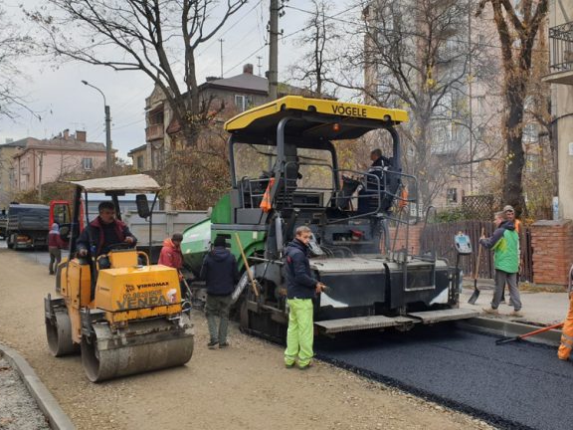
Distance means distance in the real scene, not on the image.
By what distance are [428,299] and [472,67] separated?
1348 centimetres

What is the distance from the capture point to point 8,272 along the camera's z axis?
17530 millimetres

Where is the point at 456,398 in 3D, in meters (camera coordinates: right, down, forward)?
(1.53, 1.65, 5.22)

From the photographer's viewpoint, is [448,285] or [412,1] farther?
[412,1]

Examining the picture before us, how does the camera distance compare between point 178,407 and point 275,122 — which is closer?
point 178,407

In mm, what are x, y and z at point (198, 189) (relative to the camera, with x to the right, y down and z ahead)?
(-2998, -865, 19724)

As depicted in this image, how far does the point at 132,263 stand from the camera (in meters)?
6.42

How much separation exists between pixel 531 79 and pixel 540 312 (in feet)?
25.3

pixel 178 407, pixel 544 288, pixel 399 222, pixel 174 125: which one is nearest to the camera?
pixel 178 407

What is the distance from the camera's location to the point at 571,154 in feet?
35.8

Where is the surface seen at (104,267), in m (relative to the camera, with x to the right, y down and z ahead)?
(-2.00, 0.57, 6.38)

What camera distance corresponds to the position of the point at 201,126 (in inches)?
816

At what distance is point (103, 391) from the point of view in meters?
5.66

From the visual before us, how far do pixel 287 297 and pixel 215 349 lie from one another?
144 cm

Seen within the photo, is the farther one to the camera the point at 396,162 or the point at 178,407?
the point at 396,162

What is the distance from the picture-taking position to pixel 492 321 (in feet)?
26.7

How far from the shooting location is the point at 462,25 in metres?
17.7

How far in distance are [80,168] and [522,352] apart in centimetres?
4810

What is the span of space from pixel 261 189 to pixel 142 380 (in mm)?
3419

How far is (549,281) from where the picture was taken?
10999mm

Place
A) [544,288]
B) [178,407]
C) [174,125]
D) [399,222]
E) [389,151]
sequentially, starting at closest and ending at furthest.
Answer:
[178,407]
[399,222]
[544,288]
[389,151]
[174,125]

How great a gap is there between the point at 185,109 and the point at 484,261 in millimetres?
13785

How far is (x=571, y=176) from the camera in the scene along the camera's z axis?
1092 cm
